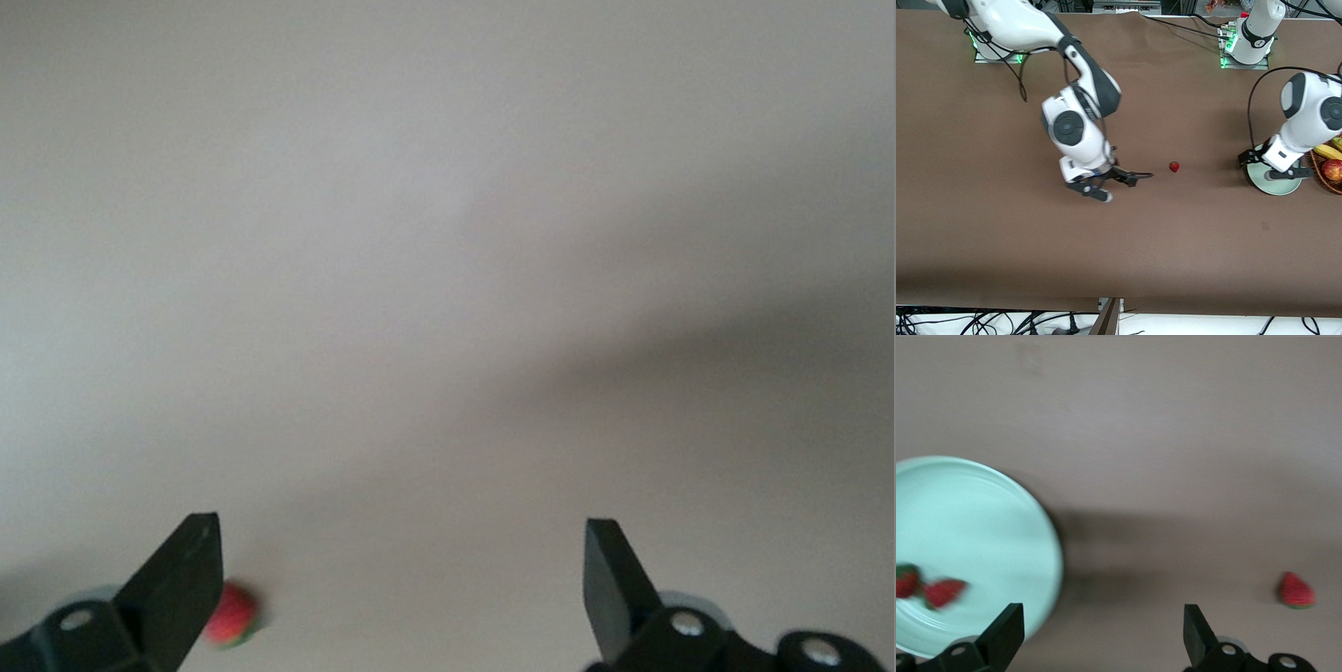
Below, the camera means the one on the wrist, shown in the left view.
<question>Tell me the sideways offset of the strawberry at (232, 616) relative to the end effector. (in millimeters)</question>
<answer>127 mm to the left to line up with the strawberry at (232, 616).</answer>
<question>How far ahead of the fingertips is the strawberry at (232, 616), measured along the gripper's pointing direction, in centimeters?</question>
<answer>Close to 21.7 cm.</answer>
